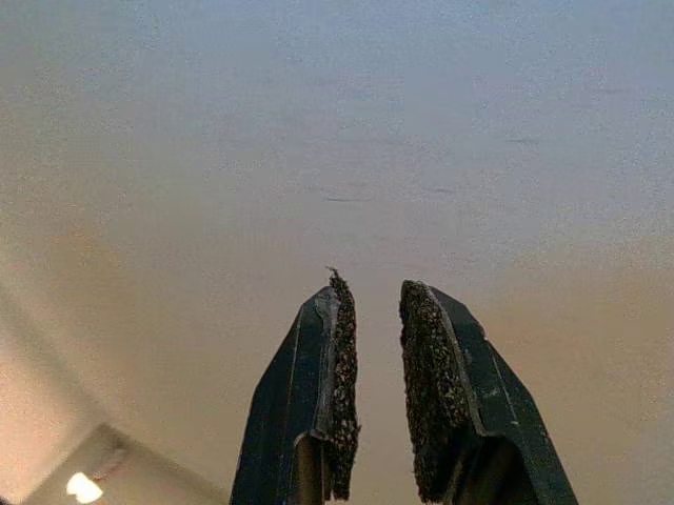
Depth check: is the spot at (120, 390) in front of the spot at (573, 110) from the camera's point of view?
No

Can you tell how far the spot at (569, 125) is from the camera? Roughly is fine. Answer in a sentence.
The camera is 19cm from the spot at (569, 125).

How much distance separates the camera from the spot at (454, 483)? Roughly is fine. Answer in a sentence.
That's 7cm.

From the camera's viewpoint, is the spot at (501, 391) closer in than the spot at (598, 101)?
Yes

